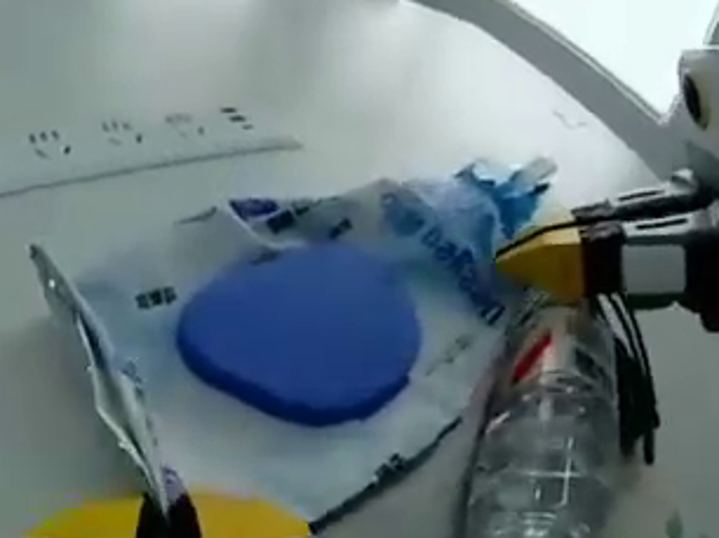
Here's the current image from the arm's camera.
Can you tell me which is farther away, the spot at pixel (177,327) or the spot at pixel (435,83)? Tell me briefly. It's the spot at pixel (435,83).
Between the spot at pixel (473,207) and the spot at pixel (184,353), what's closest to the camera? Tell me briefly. Pretty sure it's the spot at pixel (184,353).
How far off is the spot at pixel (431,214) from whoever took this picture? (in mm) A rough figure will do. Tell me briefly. Looks like 255 millimeters.
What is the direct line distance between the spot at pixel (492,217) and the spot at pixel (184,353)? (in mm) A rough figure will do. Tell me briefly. Close to 182 millimeters.
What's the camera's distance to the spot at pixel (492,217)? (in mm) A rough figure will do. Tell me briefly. About 270 millimeters.
